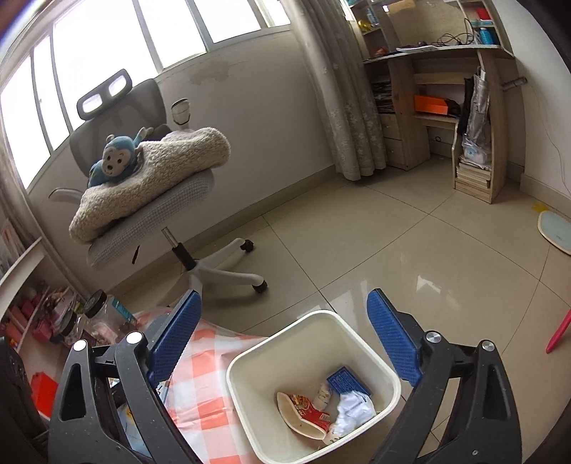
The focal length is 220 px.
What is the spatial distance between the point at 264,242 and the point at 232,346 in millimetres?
738

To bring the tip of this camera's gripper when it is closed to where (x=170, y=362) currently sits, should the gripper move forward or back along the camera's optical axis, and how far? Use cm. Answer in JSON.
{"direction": "back", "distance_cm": 5.7}

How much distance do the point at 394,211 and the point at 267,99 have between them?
934 mm

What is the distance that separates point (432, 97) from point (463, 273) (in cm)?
98.4

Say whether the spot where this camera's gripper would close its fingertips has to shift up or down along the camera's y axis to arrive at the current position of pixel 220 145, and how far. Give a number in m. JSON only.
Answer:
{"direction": "up", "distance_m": 0.275}

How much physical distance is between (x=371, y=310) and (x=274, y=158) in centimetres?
128.2

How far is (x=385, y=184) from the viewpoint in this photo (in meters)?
1.15

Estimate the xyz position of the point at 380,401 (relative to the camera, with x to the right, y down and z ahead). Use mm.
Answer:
(199, 353, 329)

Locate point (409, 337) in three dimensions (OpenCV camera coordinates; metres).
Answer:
(0.050, 0.042, 0.072)

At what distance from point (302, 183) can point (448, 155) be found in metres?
1.06

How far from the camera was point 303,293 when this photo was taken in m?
0.76

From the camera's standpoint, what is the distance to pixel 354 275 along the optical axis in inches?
29.13

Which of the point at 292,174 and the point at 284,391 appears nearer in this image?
the point at 284,391

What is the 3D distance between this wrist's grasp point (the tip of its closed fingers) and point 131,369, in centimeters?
9.6

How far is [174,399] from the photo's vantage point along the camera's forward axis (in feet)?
0.94

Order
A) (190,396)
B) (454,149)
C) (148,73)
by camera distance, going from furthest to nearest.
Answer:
(148,73)
(454,149)
(190,396)

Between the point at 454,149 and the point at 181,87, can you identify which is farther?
the point at 181,87

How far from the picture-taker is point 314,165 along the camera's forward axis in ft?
4.54

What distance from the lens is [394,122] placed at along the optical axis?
1.04 m

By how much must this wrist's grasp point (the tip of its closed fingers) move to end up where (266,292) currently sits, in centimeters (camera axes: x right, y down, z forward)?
(-7.4, 19.0, 69.7)

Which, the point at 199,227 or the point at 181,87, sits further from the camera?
the point at 199,227

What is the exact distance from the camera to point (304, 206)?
1277mm

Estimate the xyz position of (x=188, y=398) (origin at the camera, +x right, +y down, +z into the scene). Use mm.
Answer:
(-176, 299, 287)

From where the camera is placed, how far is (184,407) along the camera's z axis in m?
0.27

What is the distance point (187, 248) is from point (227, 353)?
1.07 meters

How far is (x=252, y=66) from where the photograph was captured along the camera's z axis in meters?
0.99

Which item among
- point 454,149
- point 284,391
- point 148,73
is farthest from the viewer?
point 148,73
